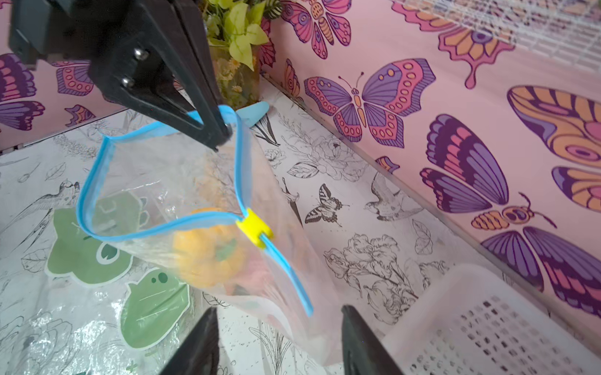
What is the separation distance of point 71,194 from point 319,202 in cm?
49.0

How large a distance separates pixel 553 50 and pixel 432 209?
0.28 metres

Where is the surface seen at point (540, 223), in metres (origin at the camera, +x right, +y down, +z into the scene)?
(0.357, 0.049, 0.405)

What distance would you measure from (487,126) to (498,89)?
0.166 ft

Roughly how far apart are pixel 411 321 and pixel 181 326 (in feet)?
0.99

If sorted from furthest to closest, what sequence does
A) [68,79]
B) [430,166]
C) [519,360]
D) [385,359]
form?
[68,79] → [430,166] → [519,360] → [385,359]

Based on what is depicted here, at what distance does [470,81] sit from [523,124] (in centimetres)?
8.7

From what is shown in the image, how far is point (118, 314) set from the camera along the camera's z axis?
0.34 meters

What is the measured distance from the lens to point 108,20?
0.12 meters

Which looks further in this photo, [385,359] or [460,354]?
[460,354]

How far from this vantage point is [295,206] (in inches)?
18.76

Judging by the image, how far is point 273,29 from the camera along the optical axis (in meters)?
0.66

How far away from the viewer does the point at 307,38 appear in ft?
1.92

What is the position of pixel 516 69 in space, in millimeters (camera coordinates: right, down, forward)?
(278, -144, 343)

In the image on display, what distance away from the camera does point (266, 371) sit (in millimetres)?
328

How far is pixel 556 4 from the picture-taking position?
0.962ft

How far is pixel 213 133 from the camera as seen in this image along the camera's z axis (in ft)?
0.49

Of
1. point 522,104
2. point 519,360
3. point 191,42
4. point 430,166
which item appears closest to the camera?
point 191,42

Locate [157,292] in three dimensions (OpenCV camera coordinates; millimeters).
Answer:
(-212, 145, 349)

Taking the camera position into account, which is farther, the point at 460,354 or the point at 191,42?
the point at 460,354

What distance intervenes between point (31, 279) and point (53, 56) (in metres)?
0.43

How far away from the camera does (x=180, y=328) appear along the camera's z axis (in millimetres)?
344

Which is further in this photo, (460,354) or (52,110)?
(52,110)
